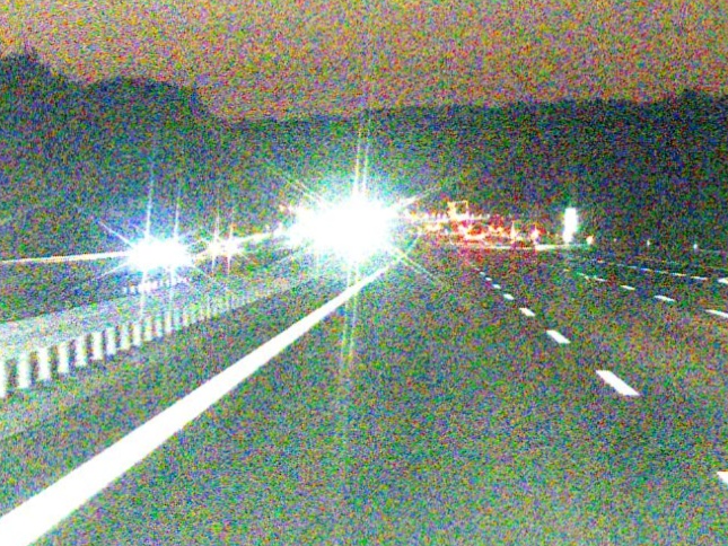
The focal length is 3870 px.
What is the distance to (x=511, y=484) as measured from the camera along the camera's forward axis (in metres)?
23.0

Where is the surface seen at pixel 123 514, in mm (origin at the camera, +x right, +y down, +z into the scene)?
(-1240, 1241, 19965)

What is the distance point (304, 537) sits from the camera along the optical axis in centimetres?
1883

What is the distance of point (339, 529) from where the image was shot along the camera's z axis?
19.5 meters

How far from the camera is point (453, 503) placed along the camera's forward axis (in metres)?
21.3

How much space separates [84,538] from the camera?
60.9ft

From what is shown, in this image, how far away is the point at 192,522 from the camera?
1949 cm

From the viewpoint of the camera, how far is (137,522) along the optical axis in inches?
764

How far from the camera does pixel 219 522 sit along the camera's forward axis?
19.5 m

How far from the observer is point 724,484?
23153 mm
